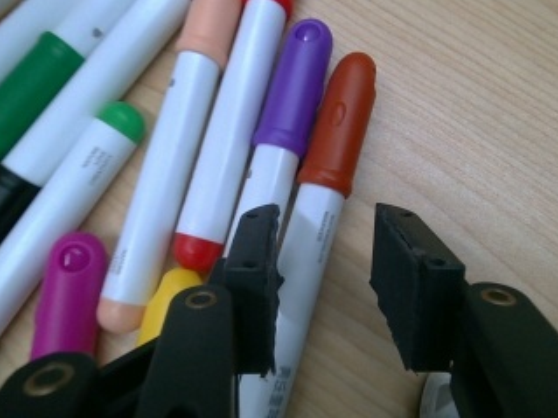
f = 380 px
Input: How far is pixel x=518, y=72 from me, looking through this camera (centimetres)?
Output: Approx. 13.1 centimeters
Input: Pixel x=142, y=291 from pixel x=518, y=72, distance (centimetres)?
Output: Approx. 14.6 centimeters
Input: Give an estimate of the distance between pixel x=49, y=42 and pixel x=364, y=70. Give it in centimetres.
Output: Approx. 10.1 centimeters
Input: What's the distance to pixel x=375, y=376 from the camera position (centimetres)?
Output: Approx. 11.7 centimeters
